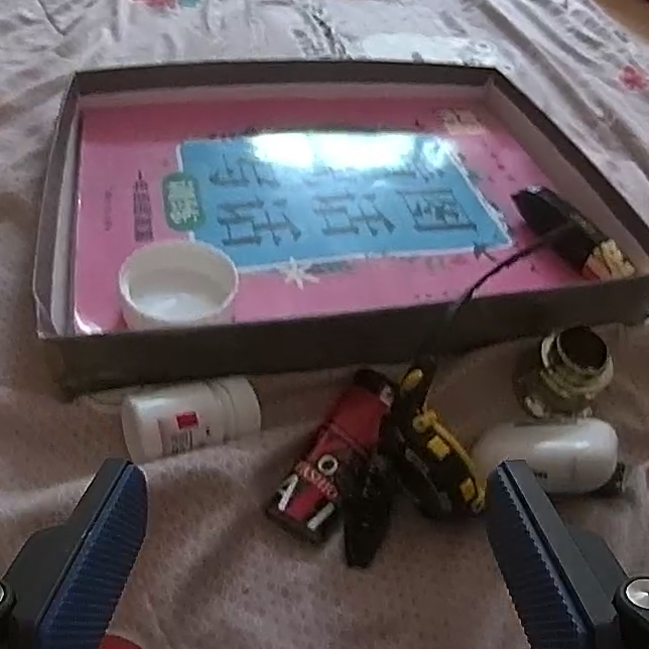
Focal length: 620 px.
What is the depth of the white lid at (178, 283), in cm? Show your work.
Actual size ≈ 5.1 cm
Edges: (117, 288), (237, 279)
Size in pixels = √((237 - 117)² + (288 - 279)²) = 120 px
Depth = focal length × actual size / size in pixels = 620 × 5.1 / 120 = 26.4 cm
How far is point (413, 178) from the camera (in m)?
0.36
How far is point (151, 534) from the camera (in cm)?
19.2
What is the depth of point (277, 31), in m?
0.51
